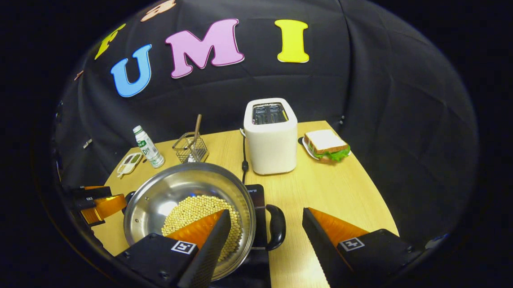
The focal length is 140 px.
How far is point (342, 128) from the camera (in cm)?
91.4
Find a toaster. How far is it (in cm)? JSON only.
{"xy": [269, 154], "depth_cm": 34.9}
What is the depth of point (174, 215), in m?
0.239
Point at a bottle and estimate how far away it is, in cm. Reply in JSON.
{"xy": [149, 149], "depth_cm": 43.4}
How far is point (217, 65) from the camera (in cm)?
55.3
